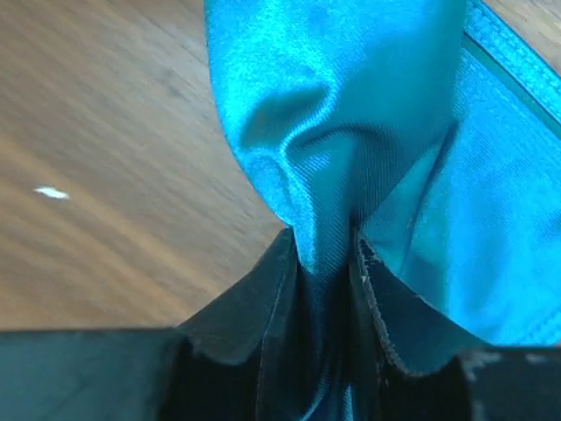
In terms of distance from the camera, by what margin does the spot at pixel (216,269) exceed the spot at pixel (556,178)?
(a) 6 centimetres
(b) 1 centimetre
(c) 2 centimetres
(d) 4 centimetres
d
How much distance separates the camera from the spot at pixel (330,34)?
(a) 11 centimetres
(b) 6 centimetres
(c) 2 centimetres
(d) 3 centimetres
a
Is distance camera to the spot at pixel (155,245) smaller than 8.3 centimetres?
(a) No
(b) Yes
a
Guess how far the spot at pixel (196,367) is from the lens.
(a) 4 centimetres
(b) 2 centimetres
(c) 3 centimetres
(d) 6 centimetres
a
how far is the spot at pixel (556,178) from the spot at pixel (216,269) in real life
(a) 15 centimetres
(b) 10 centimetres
b
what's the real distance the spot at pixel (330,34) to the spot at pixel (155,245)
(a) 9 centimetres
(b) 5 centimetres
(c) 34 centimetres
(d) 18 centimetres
a
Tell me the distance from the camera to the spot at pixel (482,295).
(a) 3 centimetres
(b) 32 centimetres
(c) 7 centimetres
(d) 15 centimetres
d
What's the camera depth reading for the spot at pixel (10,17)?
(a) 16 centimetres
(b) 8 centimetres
a
